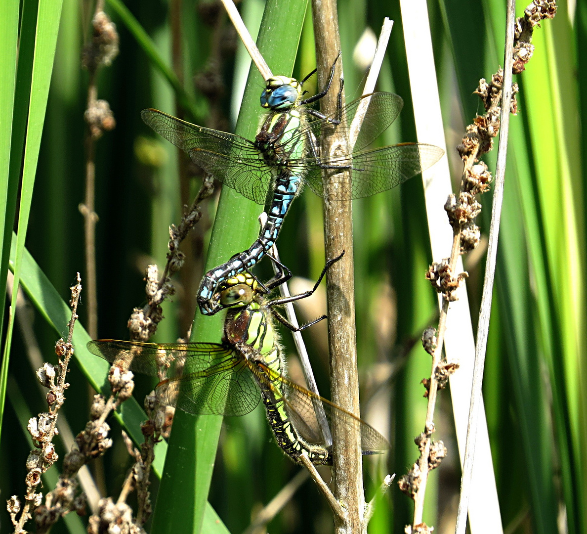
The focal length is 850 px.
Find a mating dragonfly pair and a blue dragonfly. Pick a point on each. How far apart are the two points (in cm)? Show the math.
Mating dragonfly pair: at (234, 283), depth ≈ 21.2 cm
Blue dragonfly: at (293, 161), depth ≈ 21.3 cm
Difference in the image plane ≈ 3.4 cm
Depth difference = 21.3 − 21.2 = 0.1 cm
Straight-line distance = √(difference in the image plane² + depth difference²) = √(3.4² + 0.1²) = 3.4 cm
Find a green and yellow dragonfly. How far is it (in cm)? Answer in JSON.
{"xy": [242, 372], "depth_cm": 21.2}
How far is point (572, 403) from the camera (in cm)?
18.6
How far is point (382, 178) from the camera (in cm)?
19.4
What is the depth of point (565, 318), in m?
0.188
